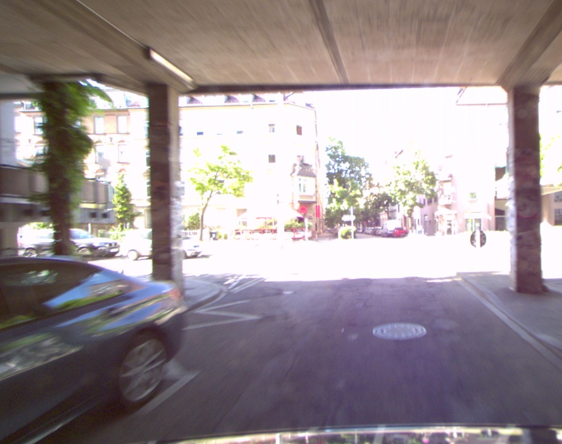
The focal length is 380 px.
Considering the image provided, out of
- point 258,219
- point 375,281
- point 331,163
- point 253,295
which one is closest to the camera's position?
point 253,295

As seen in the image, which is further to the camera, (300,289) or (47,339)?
(300,289)

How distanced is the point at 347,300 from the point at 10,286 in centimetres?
648

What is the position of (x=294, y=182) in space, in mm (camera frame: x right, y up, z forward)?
(2091, 4682, 46314)

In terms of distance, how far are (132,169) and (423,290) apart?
1874 inches

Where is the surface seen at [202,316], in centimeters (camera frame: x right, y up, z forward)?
(-145, -193, 848)

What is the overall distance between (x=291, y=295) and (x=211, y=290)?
2.69m

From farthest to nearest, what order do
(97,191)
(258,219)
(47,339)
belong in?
1. (258,219)
2. (97,191)
3. (47,339)

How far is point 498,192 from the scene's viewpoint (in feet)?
129

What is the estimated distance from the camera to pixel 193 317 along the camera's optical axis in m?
8.43

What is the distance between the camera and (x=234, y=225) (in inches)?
1649

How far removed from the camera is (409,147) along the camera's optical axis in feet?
137

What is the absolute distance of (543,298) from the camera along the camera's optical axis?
6707 millimetres

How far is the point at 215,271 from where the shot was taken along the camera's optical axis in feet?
52.5

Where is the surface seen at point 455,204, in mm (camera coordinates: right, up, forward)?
(20082, 2055, 40696)

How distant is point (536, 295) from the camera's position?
6.63 m

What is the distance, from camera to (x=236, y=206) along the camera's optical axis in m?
48.0

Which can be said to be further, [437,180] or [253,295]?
[437,180]

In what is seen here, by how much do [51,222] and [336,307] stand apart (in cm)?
704

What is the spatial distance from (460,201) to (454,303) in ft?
122

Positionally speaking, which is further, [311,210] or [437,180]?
[311,210]

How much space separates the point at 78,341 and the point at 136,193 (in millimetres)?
50326

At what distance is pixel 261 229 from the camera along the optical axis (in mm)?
40862
